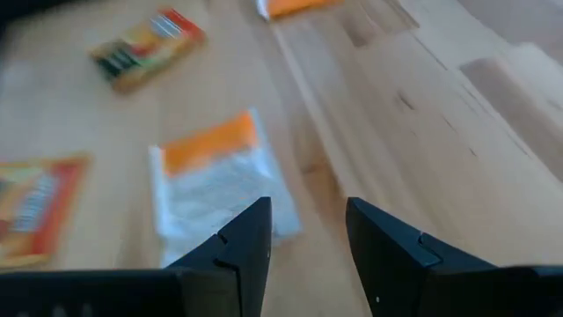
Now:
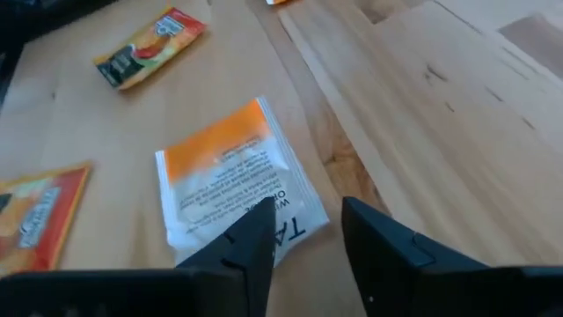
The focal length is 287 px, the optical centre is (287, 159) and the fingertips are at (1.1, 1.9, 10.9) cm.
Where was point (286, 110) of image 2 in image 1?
[273, 123]
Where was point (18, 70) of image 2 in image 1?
[12, 52]
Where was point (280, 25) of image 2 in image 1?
[272, 39]
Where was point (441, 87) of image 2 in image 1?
[408, 114]
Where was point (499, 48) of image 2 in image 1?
[458, 84]
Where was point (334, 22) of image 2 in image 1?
[322, 42]
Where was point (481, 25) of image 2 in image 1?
[446, 60]
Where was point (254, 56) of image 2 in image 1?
[247, 68]
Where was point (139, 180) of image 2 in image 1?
[134, 175]
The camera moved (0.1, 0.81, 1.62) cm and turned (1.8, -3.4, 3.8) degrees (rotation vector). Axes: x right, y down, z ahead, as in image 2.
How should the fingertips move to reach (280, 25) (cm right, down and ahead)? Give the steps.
In image 1: (272, 39)
Lens distortion: small
Corrected for the turn = (272, 39) rotated by (-1.8, 3.4, -3.8) degrees = (282, 50)
Parallax in y = 50 − 25 = 25 px
Pixels from centre = 50 − 159 = -109 px
Depth = (focal length × move down − pixels from centre × move ahead) / parallax = (287 × 0.81 − (-109) × 1.62) / 25 = (232.47 − (-176.58)) / 25 = 409.05 / 25 = 16.4 cm
Right of the camera = (x − centre x) × depth / focal length = (280 − 287) × 16.4 / 287 = -0.4 cm
Down from the camera = (y − centre y) × depth / focal length = (25 − 159) × 16.4 / 287 = -7.7 cm
From the fingertips = (right, down, depth) − fingertips = (-0.4, -7.7, 16.4) − (1.1, 1.9, 10.9) = (-1.5, -9.6, 5.5) cm
Would the fingertips close on that exact spot? no
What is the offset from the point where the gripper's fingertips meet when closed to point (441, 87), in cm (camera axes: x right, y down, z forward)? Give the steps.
In image 1: (408, 114)
Lens distortion: small
Corrected for the turn = (408, 114) rotated by (-1.8, 3.4, -3.8) degrees = (425, 113)
Parallax in y = 113 − 87 = 26 px
Pixels from centre = 113 − 159 = -46 px
Depth = (focal length × move down − pixels from centre × move ahead) / parallax = (287 × 0.81 − (-46) × 1.62) / 26 = (232.47 − (-74.52)) / 26 = 306.99 / 26 = 11.8 cm
Right of the camera = (x − centre x) × depth / focal length = (441 − 287) × 11.8 / 287 = 6.3 cm
Down from the camera = (y − centre y) × depth / focal length = (87 − 159) × 11.8 / 287 = -3.0 cm
From the fingertips = (right, down, depth) − fingertips = (6.3, -3.0, 11.8) − (1.1, 1.9, 10.9) = (5.2, -4.9, 0.9) cm
Would the fingertips close on that exact spot? no
